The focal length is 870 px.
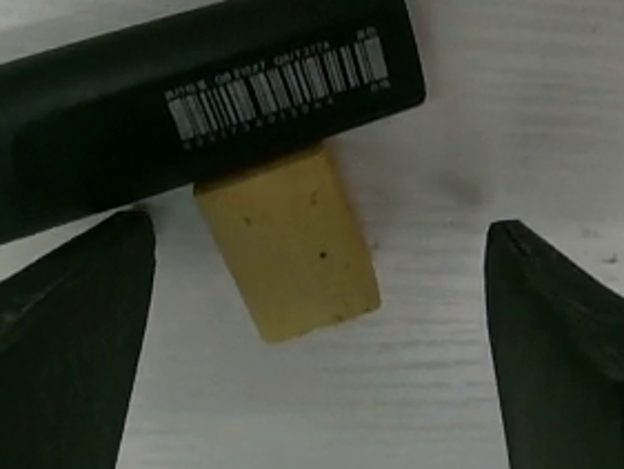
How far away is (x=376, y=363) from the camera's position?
0.563 feet

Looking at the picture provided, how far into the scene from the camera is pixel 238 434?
0.587 ft

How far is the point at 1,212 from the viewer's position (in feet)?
0.43

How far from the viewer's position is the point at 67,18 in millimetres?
130

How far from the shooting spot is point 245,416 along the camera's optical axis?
17.7cm

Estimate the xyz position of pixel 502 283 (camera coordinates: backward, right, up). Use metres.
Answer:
(-0.133, 0.029, -0.007)

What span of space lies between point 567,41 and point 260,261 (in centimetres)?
6.1

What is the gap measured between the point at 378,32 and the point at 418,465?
10.1cm

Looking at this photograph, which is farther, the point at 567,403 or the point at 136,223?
the point at 136,223

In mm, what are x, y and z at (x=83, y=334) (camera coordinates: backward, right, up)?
(-118, -30, -13)

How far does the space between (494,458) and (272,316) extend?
0.223 feet

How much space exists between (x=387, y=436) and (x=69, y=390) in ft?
0.28

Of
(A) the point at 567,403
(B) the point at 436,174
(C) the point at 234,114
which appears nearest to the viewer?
(A) the point at 567,403

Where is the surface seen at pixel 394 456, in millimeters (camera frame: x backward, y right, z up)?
(-186, 17, -46)

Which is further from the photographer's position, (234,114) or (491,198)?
(491,198)

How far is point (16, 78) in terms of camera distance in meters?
0.12

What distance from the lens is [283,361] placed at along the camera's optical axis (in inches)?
6.68

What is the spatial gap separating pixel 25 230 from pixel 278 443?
0.241 ft

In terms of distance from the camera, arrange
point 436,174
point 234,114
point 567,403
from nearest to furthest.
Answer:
1. point 567,403
2. point 234,114
3. point 436,174

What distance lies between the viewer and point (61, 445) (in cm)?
11.1

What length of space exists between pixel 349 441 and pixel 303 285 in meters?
0.05

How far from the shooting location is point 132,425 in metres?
0.18
